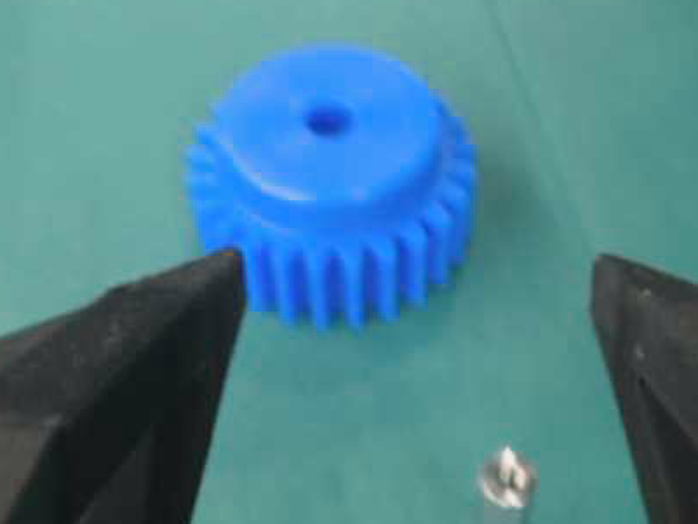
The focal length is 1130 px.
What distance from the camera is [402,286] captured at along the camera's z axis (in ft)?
1.020

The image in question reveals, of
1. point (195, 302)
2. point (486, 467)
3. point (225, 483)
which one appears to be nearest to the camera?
point (195, 302)

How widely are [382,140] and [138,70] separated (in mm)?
120

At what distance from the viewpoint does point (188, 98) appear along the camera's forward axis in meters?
0.372

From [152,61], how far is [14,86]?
4.5 centimetres

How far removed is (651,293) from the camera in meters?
0.132

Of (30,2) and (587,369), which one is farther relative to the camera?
(30,2)

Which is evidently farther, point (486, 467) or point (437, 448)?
point (437, 448)

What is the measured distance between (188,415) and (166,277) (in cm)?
1.8

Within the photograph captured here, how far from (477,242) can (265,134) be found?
2.85 inches

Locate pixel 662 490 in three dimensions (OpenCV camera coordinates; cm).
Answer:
(3.8, 2.7, 13.4)

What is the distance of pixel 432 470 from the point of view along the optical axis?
11.16 inches

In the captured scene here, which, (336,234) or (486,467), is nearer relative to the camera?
(486,467)

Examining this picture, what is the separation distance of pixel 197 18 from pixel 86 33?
0.125 ft

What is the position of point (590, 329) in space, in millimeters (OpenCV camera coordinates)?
(66, 19, 308)

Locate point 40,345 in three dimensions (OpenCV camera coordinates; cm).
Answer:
(-3.0, 0.8, 11.3)

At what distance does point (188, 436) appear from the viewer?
14.3 cm

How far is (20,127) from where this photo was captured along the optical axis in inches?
14.41

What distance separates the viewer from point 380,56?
1.041 ft

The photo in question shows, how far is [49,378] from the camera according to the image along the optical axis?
0.105m

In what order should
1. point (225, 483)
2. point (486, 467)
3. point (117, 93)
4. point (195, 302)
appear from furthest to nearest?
1. point (117, 93)
2. point (225, 483)
3. point (486, 467)
4. point (195, 302)

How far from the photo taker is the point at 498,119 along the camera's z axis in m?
0.361

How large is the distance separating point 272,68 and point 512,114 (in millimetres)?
88
